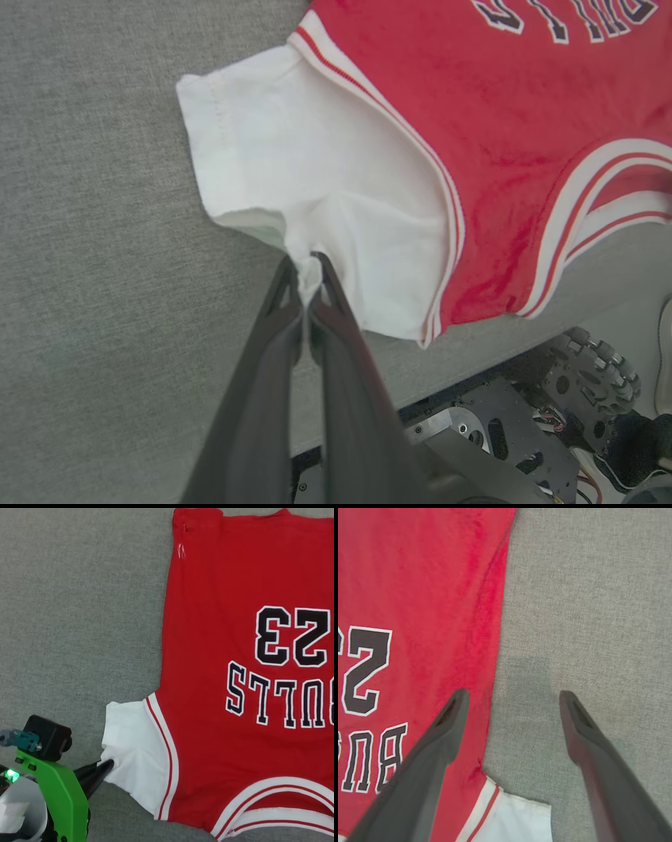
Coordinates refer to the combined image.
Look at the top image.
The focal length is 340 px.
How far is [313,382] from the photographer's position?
0.537 ft

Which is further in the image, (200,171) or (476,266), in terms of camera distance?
(476,266)

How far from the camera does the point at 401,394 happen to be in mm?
187

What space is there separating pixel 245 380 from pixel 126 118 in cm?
11.1

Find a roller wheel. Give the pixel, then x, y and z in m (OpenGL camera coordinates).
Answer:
(591, 371), at (0.328, -0.154, -0.475)

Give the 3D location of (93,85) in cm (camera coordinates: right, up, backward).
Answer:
(-8.9, 6.2, -11.3)

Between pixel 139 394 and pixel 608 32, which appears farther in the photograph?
pixel 608 32

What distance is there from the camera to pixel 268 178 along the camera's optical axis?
0.455 feet

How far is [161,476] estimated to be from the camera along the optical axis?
14.1 centimetres

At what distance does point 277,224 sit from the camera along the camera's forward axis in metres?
0.137

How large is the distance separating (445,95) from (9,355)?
0.703 feet

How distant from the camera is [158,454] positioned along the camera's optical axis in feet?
0.453

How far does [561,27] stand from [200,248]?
217mm

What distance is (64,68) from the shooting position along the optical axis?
10.8 centimetres

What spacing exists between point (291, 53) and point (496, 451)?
1.714ft

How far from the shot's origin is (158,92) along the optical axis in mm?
122

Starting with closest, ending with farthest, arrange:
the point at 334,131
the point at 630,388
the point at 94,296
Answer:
the point at 94,296 < the point at 334,131 < the point at 630,388

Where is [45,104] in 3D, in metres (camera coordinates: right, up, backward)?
(-0.104, 0.053, -0.107)
